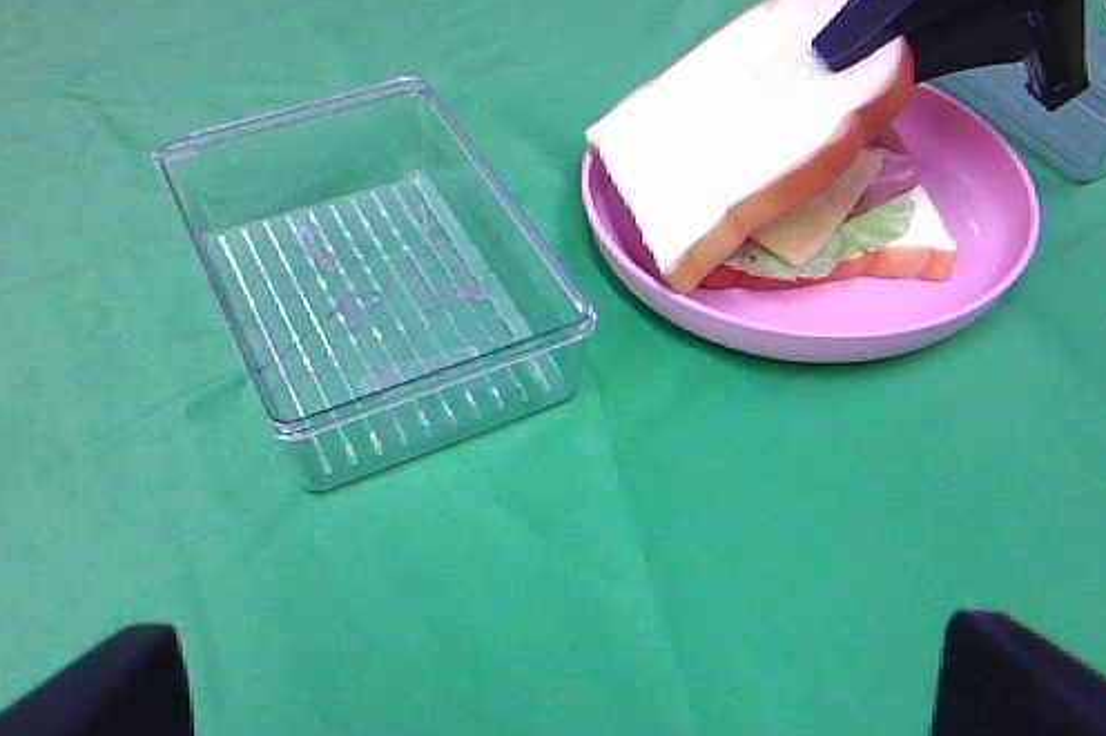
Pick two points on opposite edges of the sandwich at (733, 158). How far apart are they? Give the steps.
True size ~ 12.1 cm
Edges: (614, 187), (889, 122)
Size in the image = sqrt((889 - 614)**2 + (187 - 122)**2) = 283 px
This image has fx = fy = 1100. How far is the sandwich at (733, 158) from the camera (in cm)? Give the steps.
Distance = focal length * true size / size in the image = 1100 * 12.1 / 283 = 47.0 cm
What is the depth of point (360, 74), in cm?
62.7
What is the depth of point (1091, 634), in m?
0.402
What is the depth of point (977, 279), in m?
0.503
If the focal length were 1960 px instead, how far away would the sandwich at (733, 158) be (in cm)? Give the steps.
Distance = focal length * true size / size in the image = 1960 * 12.1 / 283 = 83.8 cm
